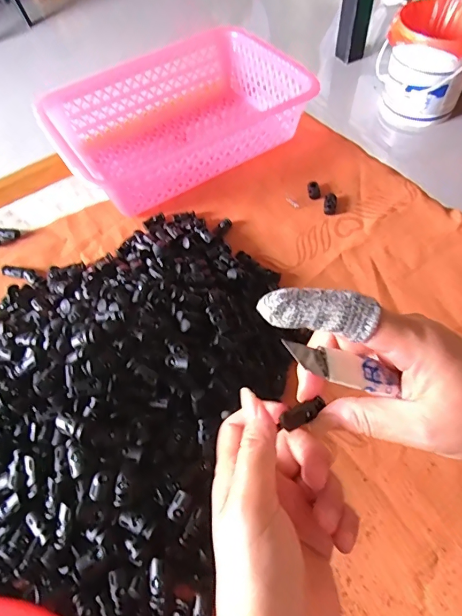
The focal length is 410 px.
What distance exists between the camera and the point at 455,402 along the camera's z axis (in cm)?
19.6

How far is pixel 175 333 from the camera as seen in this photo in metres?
0.35

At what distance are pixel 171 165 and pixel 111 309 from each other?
0.634 ft

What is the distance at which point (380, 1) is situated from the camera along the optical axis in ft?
5.86

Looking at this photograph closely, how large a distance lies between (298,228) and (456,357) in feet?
0.98

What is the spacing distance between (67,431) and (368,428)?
208 millimetres

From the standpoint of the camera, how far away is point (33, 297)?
0.42m

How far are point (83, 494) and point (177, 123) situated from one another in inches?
19.76

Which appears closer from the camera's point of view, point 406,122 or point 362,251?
point 362,251

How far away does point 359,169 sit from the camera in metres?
0.51

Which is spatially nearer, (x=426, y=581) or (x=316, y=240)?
(x=426, y=581)

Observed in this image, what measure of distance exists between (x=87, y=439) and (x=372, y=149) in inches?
61.14

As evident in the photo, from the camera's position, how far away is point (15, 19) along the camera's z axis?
1.83 metres

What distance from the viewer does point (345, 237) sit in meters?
0.46

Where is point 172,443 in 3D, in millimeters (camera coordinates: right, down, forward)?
(-44, 102, 311)

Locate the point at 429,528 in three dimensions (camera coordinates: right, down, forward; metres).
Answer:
(0.146, 0.162, 0.304)

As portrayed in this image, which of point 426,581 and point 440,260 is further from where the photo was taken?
point 440,260

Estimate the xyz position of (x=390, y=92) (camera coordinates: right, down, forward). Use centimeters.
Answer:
(50.6, -68.5, 131.4)

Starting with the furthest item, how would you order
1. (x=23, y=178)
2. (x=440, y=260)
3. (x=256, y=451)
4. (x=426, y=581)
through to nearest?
(x=23, y=178) > (x=440, y=260) > (x=426, y=581) > (x=256, y=451)

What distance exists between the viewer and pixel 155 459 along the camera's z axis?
0.30m

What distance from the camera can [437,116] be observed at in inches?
51.20

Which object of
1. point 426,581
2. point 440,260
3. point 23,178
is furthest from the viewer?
point 23,178

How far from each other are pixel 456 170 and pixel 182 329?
1.52m
